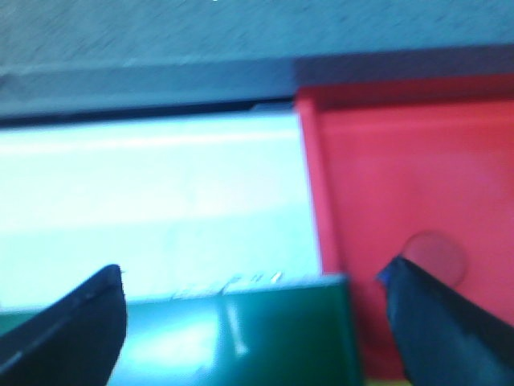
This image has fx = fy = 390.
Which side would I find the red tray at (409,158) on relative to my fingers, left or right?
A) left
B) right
B
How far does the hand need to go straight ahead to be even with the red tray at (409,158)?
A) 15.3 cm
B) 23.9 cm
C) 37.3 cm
B
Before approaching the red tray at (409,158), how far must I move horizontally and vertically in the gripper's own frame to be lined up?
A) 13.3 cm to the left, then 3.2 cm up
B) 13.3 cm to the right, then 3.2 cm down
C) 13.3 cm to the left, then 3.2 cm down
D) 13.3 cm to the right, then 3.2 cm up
B
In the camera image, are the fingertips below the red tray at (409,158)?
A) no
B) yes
B
